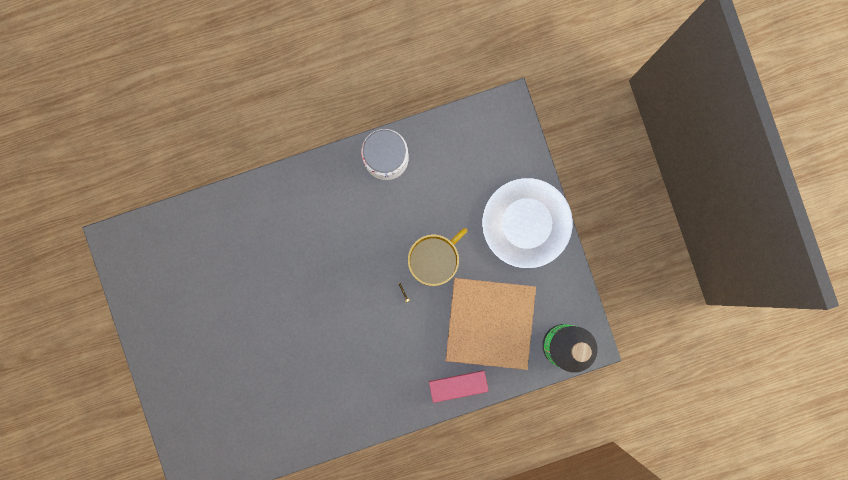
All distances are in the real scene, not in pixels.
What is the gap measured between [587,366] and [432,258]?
36.5cm

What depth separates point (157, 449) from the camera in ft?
8.419

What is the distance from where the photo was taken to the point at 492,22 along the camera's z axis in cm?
339.8

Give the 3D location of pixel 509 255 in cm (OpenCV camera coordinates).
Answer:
(15.1, 2.7, 256.6)

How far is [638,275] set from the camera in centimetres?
337.6

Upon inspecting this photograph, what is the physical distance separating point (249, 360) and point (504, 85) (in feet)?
2.187

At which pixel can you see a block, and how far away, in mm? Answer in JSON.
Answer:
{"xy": [458, 386], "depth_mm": 2543}

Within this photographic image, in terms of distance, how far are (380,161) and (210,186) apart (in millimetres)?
335

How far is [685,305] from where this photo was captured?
11.066 ft

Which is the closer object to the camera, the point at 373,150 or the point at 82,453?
the point at 373,150

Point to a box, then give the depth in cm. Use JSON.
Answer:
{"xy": [490, 323], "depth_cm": 254.9}

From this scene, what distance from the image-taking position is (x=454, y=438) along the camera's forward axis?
336.2 centimetres

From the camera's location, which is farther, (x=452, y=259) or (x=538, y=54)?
(x=538, y=54)

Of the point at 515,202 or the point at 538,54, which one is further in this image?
the point at 538,54

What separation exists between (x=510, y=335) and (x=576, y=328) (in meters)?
0.196

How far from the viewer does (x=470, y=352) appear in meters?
2.547

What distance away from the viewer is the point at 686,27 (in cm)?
266.0

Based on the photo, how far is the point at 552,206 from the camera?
257.3 cm

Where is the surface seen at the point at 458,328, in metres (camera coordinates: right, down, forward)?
(0.061, 0.155, 2.549)
